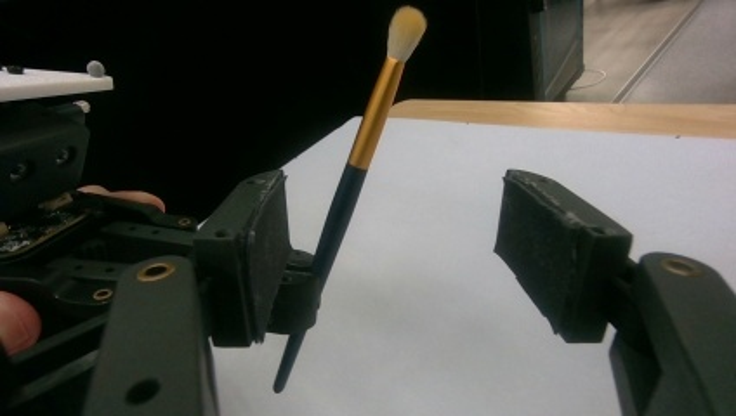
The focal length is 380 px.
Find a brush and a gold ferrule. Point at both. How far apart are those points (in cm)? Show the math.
Brush: pixel (407, 26), depth ≈ 10.5 cm
Gold ferrule: pixel (389, 77), depth ≈ 11.7 cm
Difference in the image plane ≈ 1.1 cm
Depth difference = 11.7 - 10.5 = 1.2 cm
Total distance = √(difference in the image plane² + depth difference²) = √(1.1² + 1.2²) = 1.6 cm
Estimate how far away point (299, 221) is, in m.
0.39
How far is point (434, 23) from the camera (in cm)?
128.3
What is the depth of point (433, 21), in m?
1.28
